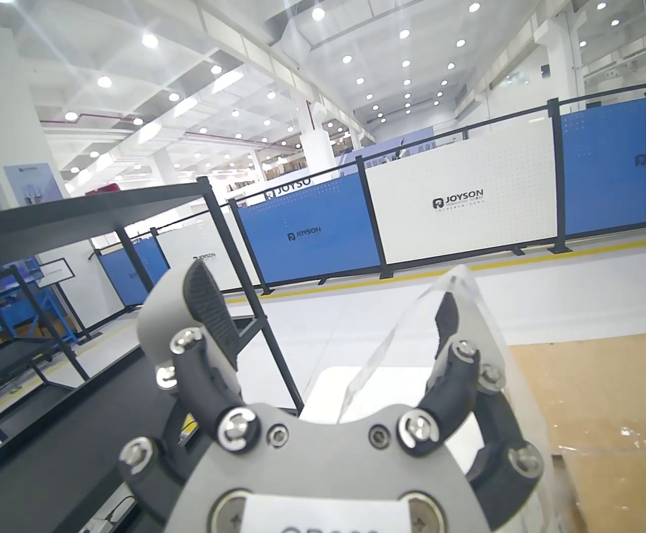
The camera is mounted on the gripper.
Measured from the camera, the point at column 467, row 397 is seven centimetres away.
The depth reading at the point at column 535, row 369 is twenty centimetres.
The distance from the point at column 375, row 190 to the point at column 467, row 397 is two hundred thirty-three centimetres.
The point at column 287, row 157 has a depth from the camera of four hundred eighty-three centimetres.
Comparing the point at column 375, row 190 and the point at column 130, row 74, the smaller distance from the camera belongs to the point at column 375, row 190.
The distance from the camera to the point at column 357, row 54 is four hundred eight centimetres.
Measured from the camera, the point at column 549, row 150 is one hundred seventy-eight centimetres away.
